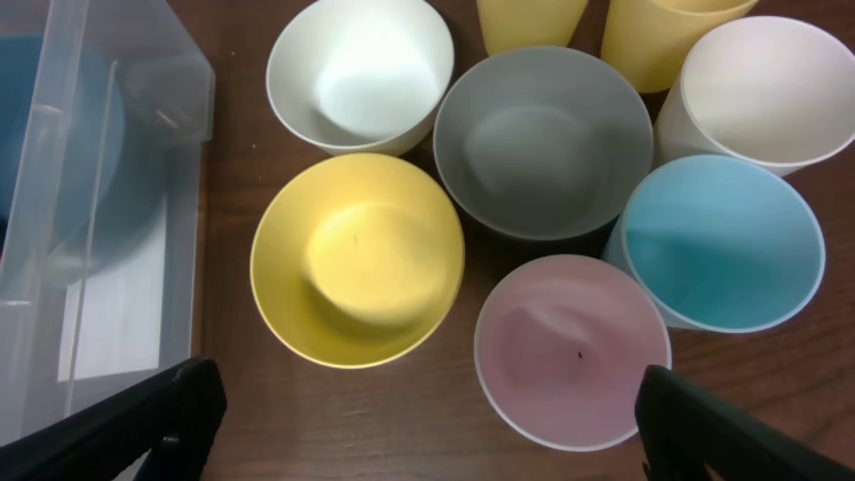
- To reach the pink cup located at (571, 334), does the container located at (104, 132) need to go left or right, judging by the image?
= right
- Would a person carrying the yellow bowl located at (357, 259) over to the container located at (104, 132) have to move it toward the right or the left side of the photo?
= left
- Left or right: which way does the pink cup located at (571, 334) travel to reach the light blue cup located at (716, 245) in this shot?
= right
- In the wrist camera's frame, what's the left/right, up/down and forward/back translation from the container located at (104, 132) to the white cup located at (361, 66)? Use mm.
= 108 right / 75 up / 110 forward
